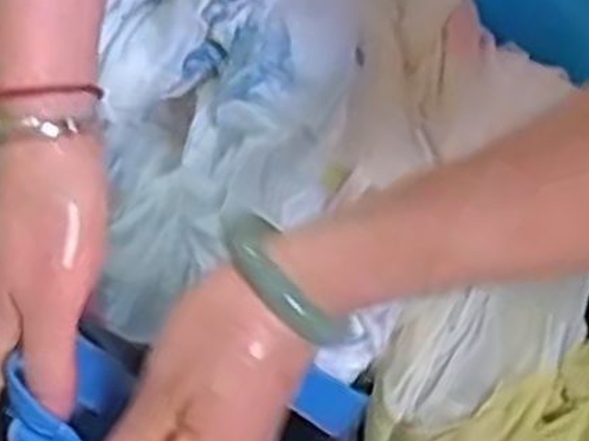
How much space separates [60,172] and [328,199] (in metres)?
0.194

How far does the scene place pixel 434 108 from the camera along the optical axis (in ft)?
1.804

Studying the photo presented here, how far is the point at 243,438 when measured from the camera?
0.386 metres

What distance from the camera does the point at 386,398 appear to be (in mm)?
540

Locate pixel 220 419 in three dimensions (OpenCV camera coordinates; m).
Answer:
(-0.028, 0.076, 0.376)

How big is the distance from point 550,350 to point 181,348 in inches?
9.56

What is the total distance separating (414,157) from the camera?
21.06 inches

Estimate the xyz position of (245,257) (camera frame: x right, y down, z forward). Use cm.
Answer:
(-1.9, 1.4, 38.2)

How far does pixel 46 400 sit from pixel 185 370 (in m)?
0.056

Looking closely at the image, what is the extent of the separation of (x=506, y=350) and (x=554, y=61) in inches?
6.17

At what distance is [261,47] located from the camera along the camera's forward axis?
1.690 ft

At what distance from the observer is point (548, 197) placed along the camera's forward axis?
32.8 cm

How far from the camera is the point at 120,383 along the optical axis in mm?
437

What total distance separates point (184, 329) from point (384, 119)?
0.641 ft

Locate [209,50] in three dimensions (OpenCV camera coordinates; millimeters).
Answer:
(-46, -90, 544)

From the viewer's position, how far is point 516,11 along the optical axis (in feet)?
1.862

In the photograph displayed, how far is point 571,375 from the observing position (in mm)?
545
